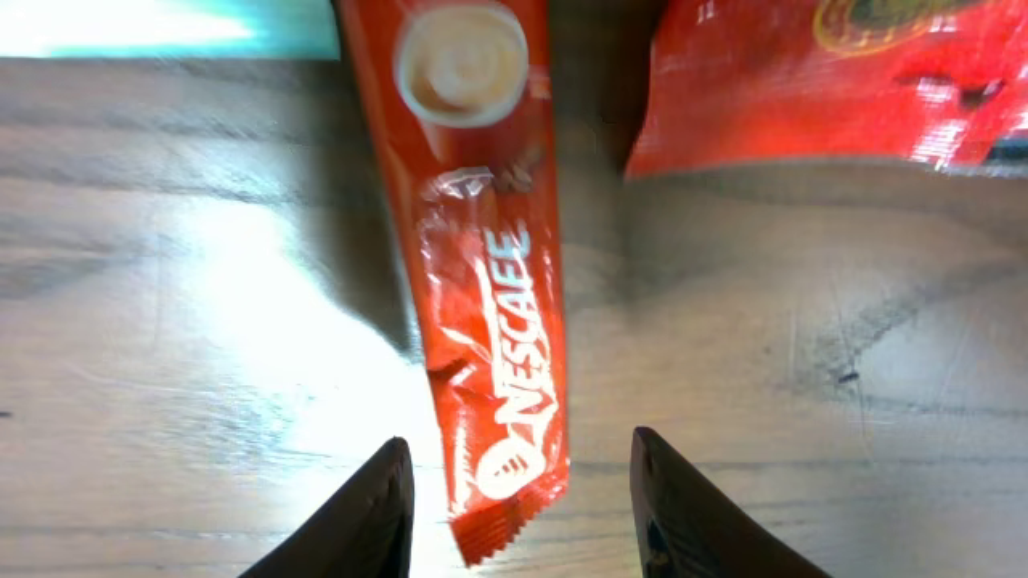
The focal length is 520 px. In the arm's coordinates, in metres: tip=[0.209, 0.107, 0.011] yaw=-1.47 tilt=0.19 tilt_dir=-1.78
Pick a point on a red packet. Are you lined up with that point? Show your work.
Red packet: pixel (791, 79)
Where the gripper would land: (504, 462)
Error right in the picture ≈ 0.046 m
Error up in the picture ≈ 0.066 m
Picture right, in the arm's axes = (cos(yaw), sin(yaw)) = (cos(-1.47), sin(-1.47)) = (0.101, -0.995)
Picture up, in the arm's axes = (-sin(yaw), cos(yaw)) = (0.995, 0.101)
Move = error right × picture right + error up × picture up = 0.046 × (0.101, -0.995) + 0.066 × (0.995, 0.101) = (0.070, -0.039) m
New position = tip + move = (0.209, 0.107) + (0.070, -0.039) = (0.279, 0.068) m
Length of the move = √(0.070² + (-0.039)²) = 0.080 m
Lined up (within 0.02 m)? 0.080 ≥ 0.02, so no
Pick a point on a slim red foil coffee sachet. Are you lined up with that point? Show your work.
Slim red foil coffee sachet: pixel (452, 55)
Where the gripper would land: (504, 462)
Error right in the picture ≈ -0.006 m
Error up in the picture ≈ 0.070 m
Picture right, in the arm's axes = (cos(yaw), sin(yaw)) = (cos(-1.47), sin(-1.47)) = (0.101, -0.995)
Picture up, in the arm's axes = (-sin(yaw), cos(yaw)) = (0.995, 0.101)
Move = error right × picture right + error up × picture up = -0.006 × (0.101, -0.995) + 0.070 × (0.995, 0.101) = (0.069, 0.013) m
New position = tip + move = (0.209, 0.107) + (0.069, 0.013) = (0.278, 0.120) m
Length of the move = √(0.069² + 0.013²) = 0.070 m
Lined up (within 0.02 m)? 0.070 ≥ 0.02, so no
